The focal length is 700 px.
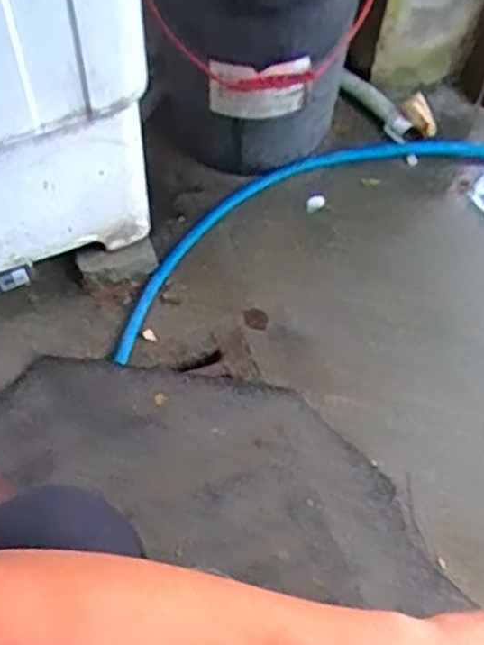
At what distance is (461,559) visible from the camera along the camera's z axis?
0.893m

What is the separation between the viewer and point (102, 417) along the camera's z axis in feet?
3.196

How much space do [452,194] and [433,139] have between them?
12.1cm

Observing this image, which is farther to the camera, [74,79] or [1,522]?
[74,79]

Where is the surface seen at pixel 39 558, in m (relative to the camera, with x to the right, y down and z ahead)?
(-0.091, 0.106, 0.295)

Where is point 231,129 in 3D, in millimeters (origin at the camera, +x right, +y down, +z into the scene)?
(-22, -284, 1162)

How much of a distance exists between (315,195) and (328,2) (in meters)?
0.286

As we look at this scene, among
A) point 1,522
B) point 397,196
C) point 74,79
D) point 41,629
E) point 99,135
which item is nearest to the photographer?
point 41,629

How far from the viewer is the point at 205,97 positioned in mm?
1120

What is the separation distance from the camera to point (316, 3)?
0.996 m

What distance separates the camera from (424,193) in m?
1.233

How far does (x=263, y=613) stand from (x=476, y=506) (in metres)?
0.725

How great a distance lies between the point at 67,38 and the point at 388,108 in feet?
2.126

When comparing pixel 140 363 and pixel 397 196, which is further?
pixel 397 196

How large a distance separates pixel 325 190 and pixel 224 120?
20.1 cm

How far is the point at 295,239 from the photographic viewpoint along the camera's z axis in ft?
3.838

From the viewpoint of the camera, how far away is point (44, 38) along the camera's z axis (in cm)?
75.7

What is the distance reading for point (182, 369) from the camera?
1.050m

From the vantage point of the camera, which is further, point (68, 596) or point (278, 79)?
point (278, 79)

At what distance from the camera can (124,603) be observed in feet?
0.908

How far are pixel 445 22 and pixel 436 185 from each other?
24.2cm

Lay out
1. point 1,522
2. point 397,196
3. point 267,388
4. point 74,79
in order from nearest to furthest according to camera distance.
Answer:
point 1,522 < point 74,79 < point 267,388 < point 397,196

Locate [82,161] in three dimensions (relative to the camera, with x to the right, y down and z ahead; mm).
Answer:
(-208, -200, 948)
